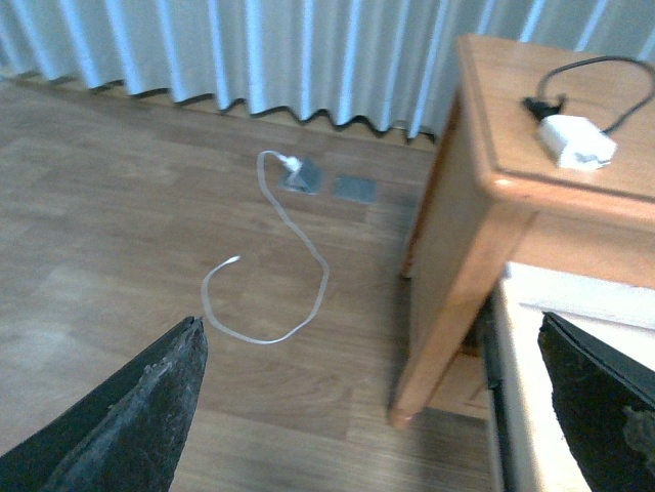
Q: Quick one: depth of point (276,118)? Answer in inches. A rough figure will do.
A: About 60 inches
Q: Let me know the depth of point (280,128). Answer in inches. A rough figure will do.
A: About 57 inches
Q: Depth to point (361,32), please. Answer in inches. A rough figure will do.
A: About 49 inches
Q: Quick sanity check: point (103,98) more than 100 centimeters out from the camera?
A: Yes
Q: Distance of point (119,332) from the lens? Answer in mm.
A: About 780 millimeters
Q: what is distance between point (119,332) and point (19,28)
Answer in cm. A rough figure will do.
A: About 128 centimeters
